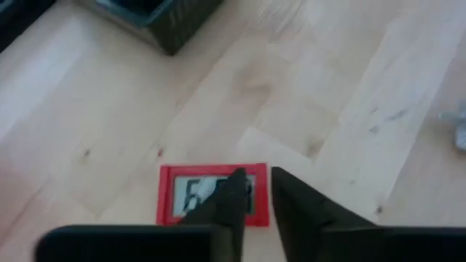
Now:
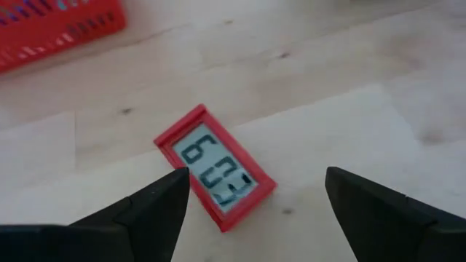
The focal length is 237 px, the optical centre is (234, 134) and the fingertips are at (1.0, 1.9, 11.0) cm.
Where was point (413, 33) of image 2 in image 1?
[246, 65]
